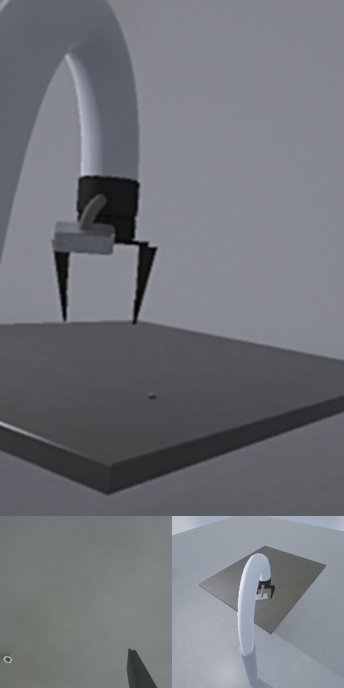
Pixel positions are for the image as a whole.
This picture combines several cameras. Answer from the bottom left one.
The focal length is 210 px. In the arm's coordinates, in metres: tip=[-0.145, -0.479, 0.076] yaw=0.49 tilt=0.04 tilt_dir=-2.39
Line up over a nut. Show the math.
Nut: pixel (8, 659)
Going straight down, the gripper lands at: (78, 582)
Gap right in the picture ≈ -0.086 m
Gap up in the picture ≈ -0.102 m
Picture right, in the arm's axes = (cos(yaw), sin(yaw)) = (cos(0.49), sin(0.49)) = (0.882, 0.471)
Picture up, in the arm's axes = (-sin(yaw), cos(yaw)) = (-0.471, 0.882)
Move = gap right × picture right + gap up × picture up = -0.086 × (0.882, 0.471) + (-0.102) × (-0.471, 0.882) = (-0.028, -0.130) m
New position = tip + move = (-0.145, -0.479) + (-0.028, -0.130) = (-0.173, -0.609) m
Distance to move = √((-0.028)² + (-0.130)²) = 0.133 m
Lined up to begin with (within 0.02 m)? 0.133 ≥ 0.02, so no
